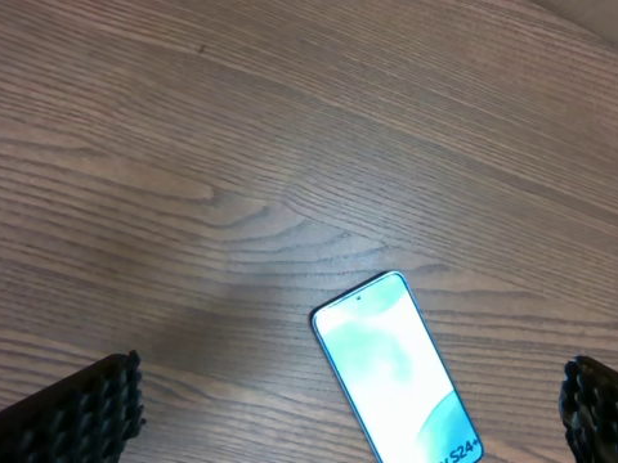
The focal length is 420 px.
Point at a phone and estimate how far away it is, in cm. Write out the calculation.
Location: (370, 328)
Edges: (352, 403), (442, 361)
Apparent span = √((442 − 352)² + (403 − 361)²) = 99 px
True span ≈ 7.2 cm
Depth = focal length × true span ÷ apparent span = 420 × 7.2 ÷ 99 = 30.5 cm
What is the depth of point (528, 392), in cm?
33.5
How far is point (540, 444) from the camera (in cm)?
33.3
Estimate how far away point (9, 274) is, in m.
0.25
